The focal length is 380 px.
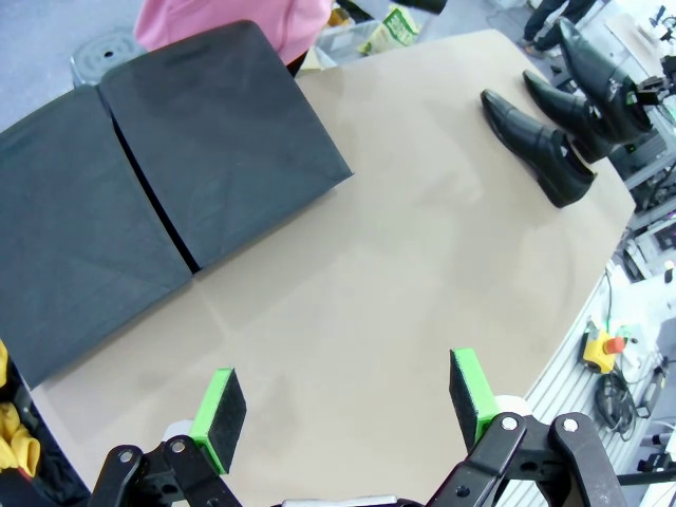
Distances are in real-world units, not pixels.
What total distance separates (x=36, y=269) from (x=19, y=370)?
0.101 meters

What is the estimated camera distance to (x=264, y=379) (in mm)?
406

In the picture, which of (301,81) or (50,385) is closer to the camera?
(50,385)

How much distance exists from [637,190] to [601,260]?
2213 mm

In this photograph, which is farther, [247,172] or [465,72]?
[465,72]

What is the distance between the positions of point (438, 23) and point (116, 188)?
8.981 feet

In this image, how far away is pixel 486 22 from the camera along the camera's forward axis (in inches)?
101.98

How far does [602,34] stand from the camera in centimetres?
236.9

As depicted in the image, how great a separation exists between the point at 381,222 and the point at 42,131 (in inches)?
17.08

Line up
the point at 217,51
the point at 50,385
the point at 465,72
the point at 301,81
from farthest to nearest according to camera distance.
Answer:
the point at 465,72 > the point at 301,81 > the point at 217,51 > the point at 50,385

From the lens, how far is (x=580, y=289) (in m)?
0.610

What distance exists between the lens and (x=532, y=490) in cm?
59.5

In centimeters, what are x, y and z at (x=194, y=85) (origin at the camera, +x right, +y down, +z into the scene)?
(-16.3, -19.5, 37.6)

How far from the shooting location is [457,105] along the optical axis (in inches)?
25.78

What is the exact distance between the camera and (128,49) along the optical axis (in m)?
1.031

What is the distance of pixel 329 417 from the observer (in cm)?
41.3

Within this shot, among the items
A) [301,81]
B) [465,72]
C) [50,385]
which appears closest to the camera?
[50,385]

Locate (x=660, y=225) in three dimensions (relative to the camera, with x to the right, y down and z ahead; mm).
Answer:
(2414, -265, 2178)

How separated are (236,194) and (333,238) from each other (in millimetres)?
146

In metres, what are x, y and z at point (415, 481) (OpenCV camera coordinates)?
(0.091, 0.273, 0.416)

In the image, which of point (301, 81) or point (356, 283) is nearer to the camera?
point (356, 283)

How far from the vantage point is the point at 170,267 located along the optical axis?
350 mm

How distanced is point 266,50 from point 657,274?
120.77 inches
